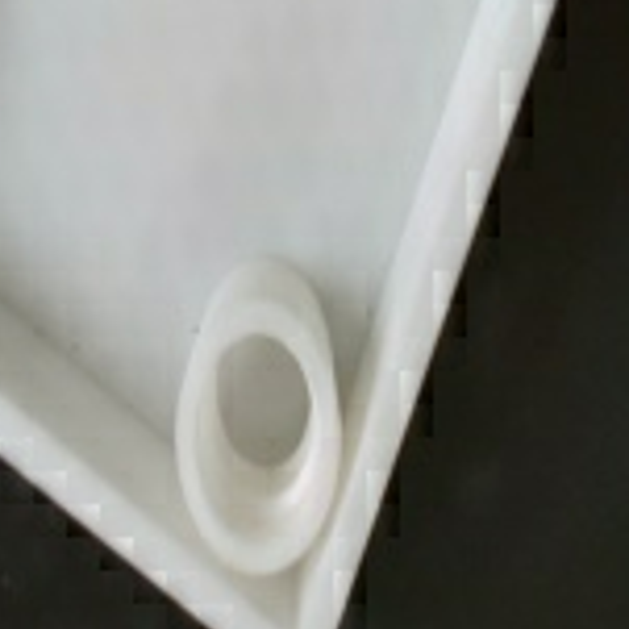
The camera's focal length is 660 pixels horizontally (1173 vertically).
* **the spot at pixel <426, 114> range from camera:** 5.9 in
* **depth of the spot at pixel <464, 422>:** 6.4 in
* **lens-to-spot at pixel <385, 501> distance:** 6.5 in
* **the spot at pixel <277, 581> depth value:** 5.8 in
